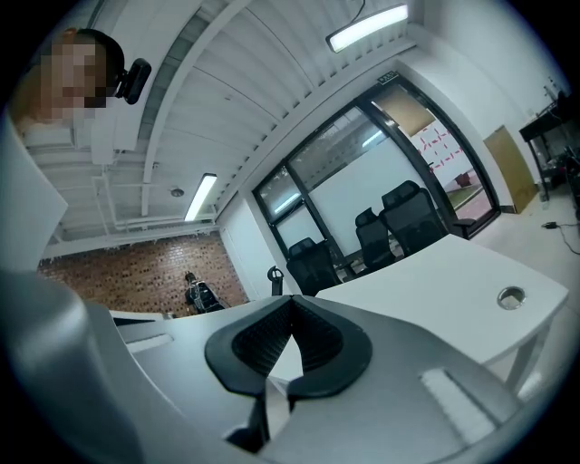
<question>how far away is point (200, 126) from the camera in this shot
a. 125cm
b. 84cm</question>
<answer>a.</answer>
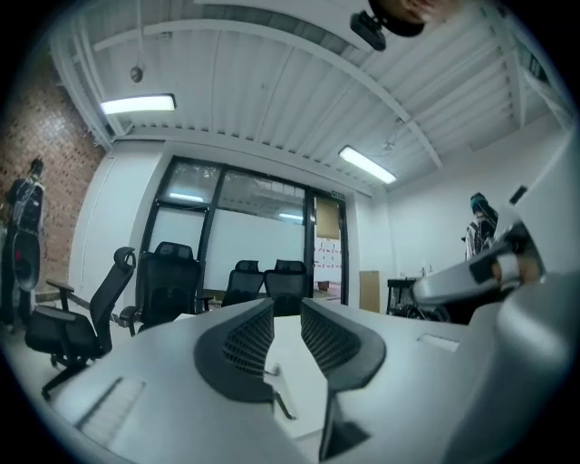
<question>how far away is point (248, 222) from the camera in this shot
a. 203cm
b. 1018cm
c. 595cm
d. 348cm</question>
<answer>a.</answer>
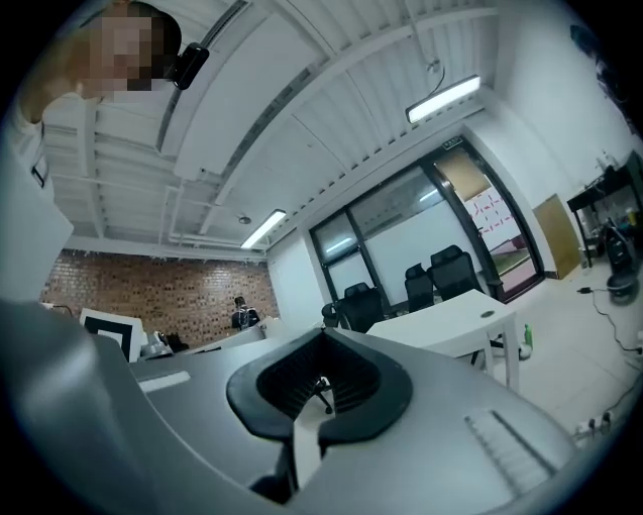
<question>how far away is point (363, 172) from the camera in this shot
a. 392cm
b. 220cm</question>
<answer>b.</answer>
